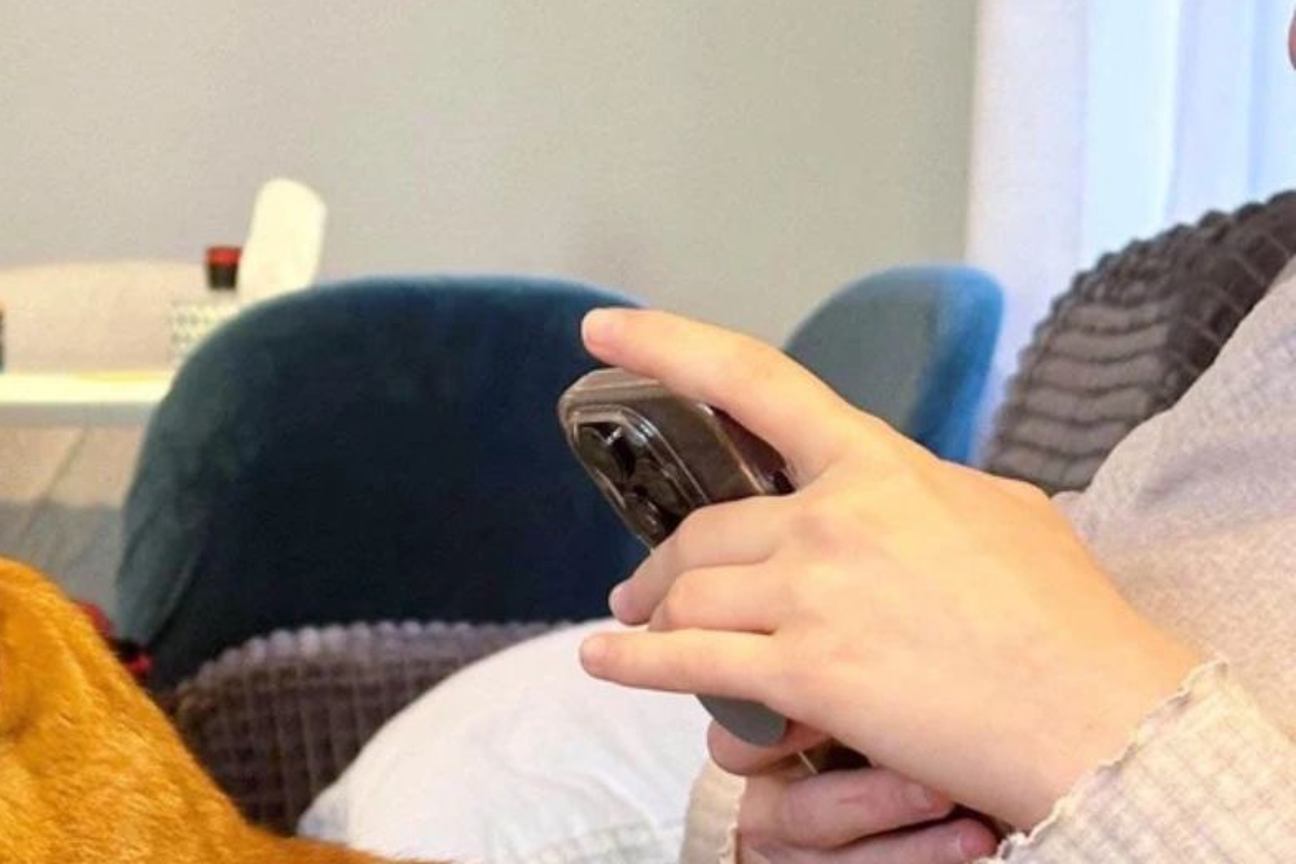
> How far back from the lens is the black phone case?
Around 1.1 metres.
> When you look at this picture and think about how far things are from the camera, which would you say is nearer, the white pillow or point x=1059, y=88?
The white pillow.
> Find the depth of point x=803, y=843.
Around 1.1 metres.
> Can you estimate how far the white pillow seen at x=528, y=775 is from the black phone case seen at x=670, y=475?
Around 0.4 metres.
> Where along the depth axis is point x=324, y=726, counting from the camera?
Around 1.7 metres.
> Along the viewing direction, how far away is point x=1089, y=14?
Around 2.2 metres.
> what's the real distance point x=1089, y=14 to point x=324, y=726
Around 0.8 metres.
